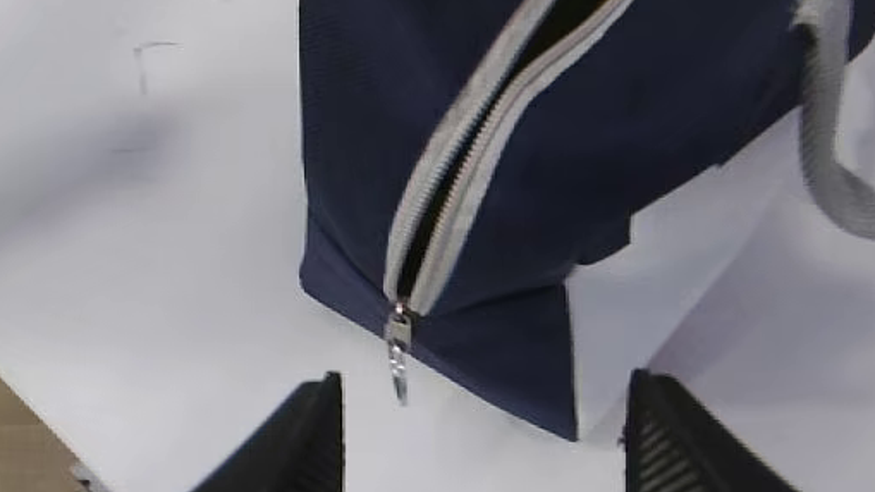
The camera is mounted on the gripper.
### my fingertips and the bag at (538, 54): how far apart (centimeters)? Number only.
11.8

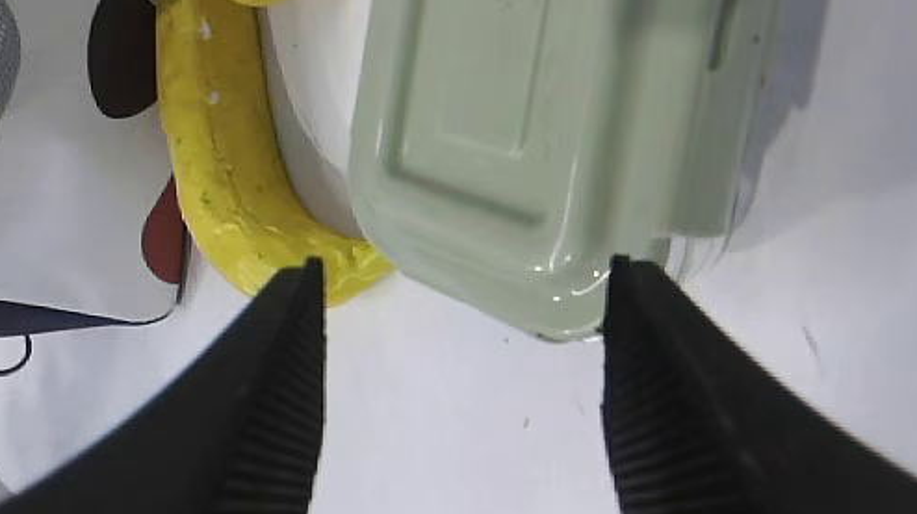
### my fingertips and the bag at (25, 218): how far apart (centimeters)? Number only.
29.3

